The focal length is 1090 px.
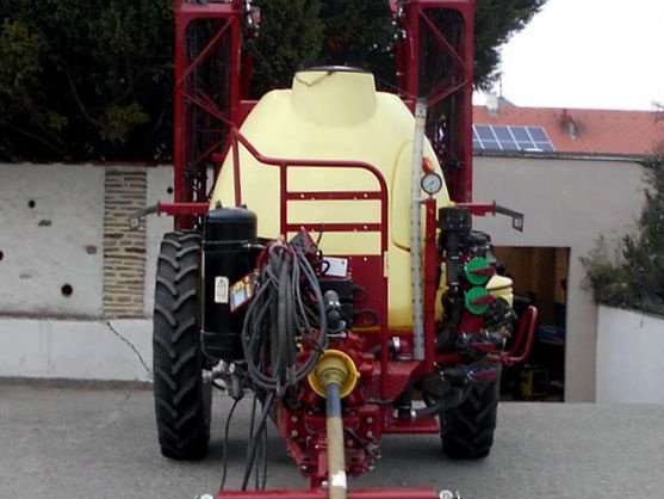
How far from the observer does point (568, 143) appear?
32315 mm

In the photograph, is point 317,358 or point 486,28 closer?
point 317,358

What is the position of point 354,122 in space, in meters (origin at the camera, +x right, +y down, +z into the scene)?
(0.12, -0.70, 6.00)

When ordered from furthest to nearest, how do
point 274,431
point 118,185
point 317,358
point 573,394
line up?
point 573,394 → point 118,185 → point 274,431 → point 317,358

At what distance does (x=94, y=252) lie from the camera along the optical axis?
9.97m

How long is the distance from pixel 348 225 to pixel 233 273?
29.0 inches

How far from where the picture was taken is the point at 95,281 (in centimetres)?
996

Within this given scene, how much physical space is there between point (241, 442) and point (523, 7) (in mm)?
7177

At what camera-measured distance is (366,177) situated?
5.68 m

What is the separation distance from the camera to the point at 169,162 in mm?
10048

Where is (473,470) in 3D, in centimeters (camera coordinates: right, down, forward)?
(85, 133, 658)

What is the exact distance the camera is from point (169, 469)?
6.38m

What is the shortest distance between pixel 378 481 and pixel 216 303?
189cm

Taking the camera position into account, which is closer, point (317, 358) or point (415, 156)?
point (317, 358)

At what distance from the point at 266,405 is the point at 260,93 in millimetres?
5310

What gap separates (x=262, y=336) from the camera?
4785mm

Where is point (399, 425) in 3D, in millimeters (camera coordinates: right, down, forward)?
(333, 861, 5343)

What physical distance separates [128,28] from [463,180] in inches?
131

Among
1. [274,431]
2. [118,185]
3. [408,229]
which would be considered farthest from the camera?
[118,185]

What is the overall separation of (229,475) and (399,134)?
7.22 ft

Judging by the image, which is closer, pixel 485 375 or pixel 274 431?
pixel 485 375

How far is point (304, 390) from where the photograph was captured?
4.87m

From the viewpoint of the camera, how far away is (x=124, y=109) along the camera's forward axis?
370 inches
